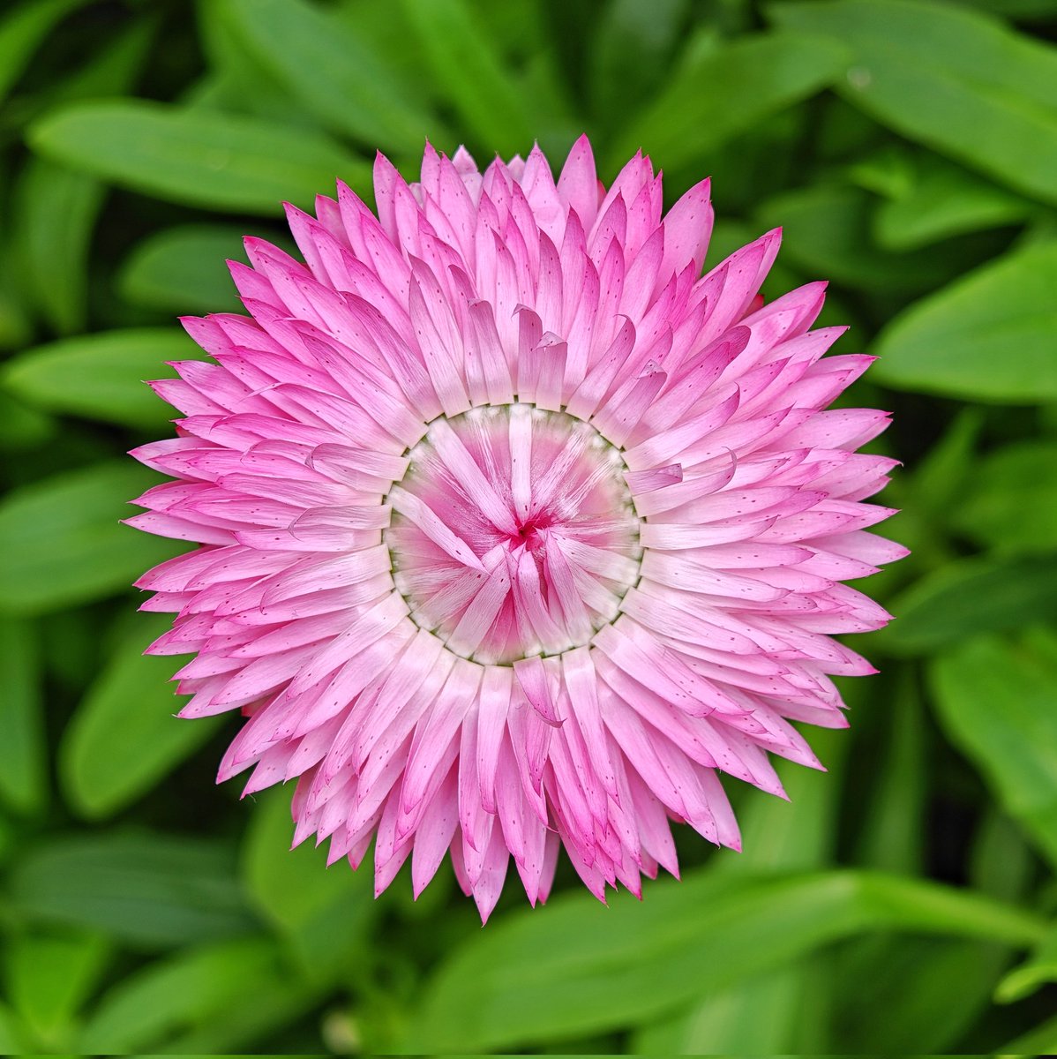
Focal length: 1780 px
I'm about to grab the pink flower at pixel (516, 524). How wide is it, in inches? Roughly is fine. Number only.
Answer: 2
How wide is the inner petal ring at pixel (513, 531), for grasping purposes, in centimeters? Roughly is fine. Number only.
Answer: 2
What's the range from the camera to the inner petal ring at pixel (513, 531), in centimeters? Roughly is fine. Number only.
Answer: 13
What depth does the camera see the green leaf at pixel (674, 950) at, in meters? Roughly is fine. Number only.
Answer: 0.18
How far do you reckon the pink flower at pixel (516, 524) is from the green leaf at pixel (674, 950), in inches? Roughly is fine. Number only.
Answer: 3
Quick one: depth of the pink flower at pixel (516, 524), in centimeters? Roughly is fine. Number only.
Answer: 13
